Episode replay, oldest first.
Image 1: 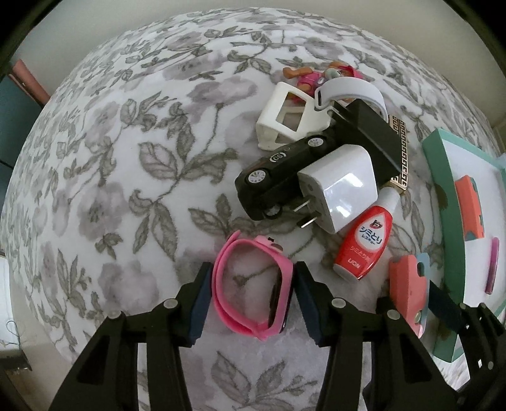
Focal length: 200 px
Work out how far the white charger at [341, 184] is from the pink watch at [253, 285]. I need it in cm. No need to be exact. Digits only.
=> 8
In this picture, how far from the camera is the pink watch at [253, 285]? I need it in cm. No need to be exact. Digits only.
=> 12
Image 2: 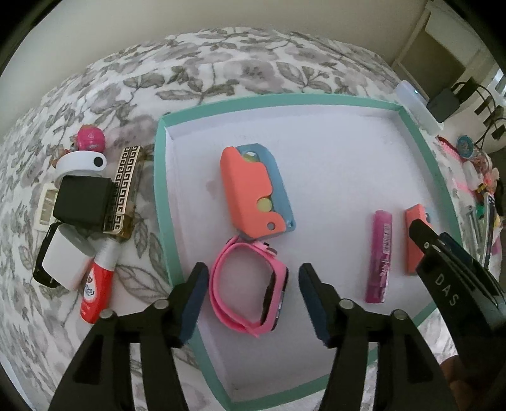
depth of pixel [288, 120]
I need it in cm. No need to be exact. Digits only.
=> 17
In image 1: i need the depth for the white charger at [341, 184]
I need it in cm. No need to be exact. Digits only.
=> 10
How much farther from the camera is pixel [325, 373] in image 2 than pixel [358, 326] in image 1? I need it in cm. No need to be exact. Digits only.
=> 6
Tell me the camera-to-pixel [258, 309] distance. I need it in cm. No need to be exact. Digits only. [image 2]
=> 13
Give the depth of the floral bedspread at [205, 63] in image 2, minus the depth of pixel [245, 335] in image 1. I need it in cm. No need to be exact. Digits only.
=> 8
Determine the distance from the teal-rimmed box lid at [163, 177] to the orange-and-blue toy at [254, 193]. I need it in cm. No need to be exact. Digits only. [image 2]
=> 7
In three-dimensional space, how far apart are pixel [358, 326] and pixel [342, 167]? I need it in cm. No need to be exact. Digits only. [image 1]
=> 8
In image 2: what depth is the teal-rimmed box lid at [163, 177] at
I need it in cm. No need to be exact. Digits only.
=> 13
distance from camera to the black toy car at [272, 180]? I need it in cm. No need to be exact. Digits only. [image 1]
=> 10
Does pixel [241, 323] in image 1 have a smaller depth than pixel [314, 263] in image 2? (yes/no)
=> Yes
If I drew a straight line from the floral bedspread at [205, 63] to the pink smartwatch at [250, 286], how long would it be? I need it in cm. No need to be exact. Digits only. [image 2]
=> 27
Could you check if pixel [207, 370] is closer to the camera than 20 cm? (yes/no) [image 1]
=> Yes
